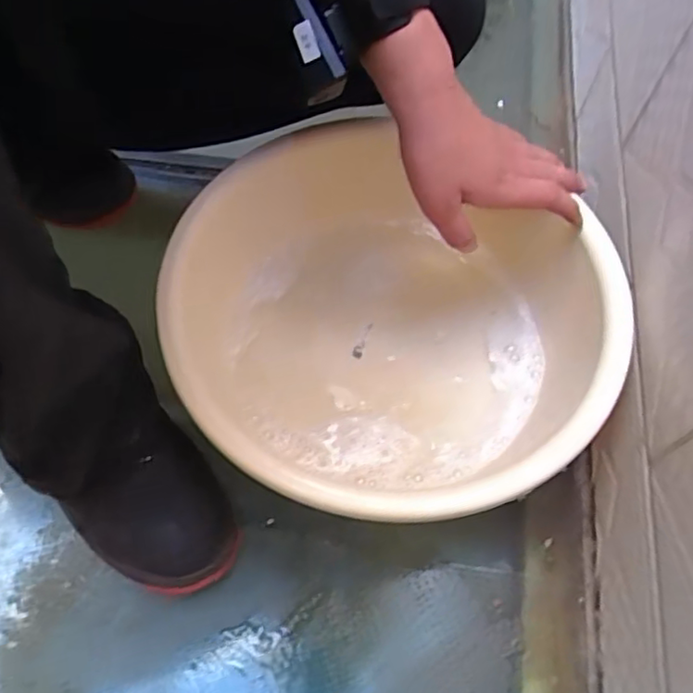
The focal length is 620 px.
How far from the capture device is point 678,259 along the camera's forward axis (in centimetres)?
40.3

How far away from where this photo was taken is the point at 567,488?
505mm

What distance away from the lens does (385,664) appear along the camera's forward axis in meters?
0.438

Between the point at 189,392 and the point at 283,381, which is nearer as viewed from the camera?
the point at 189,392

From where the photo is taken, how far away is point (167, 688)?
0.431 m

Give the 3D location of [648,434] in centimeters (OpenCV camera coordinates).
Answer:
(20.1, 5.9, 41.5)

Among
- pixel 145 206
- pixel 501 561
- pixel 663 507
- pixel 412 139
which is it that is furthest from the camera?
pixel 145 206

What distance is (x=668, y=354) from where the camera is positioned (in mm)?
396

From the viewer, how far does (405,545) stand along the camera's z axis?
0.485 metres

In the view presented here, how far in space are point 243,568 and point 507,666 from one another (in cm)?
20.5

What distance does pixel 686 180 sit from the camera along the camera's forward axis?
40.8 cm

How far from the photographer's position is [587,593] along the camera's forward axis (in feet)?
1.532

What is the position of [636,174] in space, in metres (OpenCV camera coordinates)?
(0.232, -0.137, 0.502)

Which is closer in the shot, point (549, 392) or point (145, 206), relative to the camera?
point (549, 392)

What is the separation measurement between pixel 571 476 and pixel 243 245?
340mm

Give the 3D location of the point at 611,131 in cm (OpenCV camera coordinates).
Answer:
(24.5, -19.9, 58.1)

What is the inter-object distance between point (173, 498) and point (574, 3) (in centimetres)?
76.2

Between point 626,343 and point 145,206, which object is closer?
point 626,343

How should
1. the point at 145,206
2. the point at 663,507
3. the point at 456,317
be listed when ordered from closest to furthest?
the point at 663,507 < the point at 456,317 < the point at 145,206

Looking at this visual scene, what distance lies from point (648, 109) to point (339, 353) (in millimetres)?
316

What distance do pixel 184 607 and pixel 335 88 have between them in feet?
1.262

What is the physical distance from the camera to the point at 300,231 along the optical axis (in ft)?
1.890

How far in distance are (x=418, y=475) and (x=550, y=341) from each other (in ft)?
0.529
